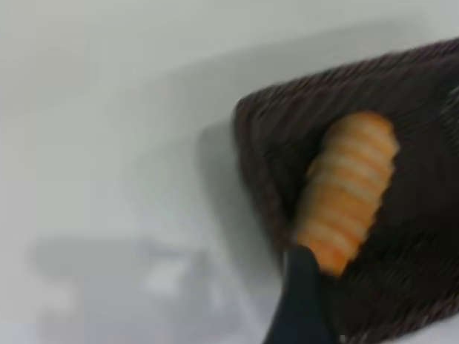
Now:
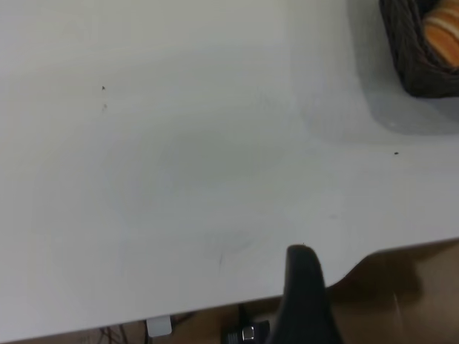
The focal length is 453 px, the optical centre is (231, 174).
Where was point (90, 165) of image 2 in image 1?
out of view
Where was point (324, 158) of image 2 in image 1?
out of view
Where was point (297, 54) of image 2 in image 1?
[157, 262]
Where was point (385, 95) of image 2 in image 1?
[268, 292]
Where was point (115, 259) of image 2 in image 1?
out of view
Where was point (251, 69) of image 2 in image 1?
[102, 299]
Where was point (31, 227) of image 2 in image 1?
out of view
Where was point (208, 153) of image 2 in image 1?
out of view
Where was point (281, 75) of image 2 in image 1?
[143, 299]
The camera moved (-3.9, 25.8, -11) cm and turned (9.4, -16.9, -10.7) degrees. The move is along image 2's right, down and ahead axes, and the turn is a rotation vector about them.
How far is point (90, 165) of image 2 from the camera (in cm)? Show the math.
In image 1: out of view, so can't triangulate
Depth by eye: about 43.9 cm
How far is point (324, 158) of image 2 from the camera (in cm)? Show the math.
In image 1: out of view, so can't triangulate
Depth by eye: about 43.7 cm
